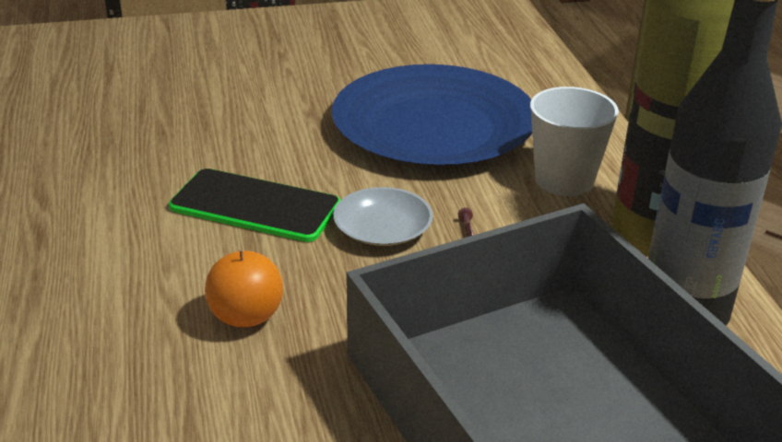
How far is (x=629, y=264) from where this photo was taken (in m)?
0.81

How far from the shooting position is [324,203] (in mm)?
988

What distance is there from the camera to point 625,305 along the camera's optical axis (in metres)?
0.83

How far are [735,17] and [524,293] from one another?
28.5 centimetres

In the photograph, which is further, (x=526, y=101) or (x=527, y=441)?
(x=526, y=101)

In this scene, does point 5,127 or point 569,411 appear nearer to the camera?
point 569,411

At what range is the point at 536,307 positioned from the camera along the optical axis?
2.867ft

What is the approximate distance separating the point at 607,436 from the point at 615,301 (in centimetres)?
12.9

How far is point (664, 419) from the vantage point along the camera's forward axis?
0.77 meters

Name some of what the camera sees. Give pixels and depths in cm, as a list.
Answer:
- phone (255, 204): 98.5 cm
- plate (433, 113): 114.6 cm

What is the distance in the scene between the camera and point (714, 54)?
82.0cm

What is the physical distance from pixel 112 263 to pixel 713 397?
1.706 ft

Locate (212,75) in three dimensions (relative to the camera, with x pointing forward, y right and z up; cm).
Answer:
(122.3, -21.2, 17.4)

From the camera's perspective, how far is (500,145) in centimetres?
107.1

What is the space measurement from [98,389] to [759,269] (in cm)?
155.2

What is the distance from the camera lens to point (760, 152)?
75.4 cm

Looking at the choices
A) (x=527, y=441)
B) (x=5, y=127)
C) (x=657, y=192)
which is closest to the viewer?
(x=527, y=441)

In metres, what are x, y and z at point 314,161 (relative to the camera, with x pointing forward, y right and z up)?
(1.067, -0.079, 0.062)
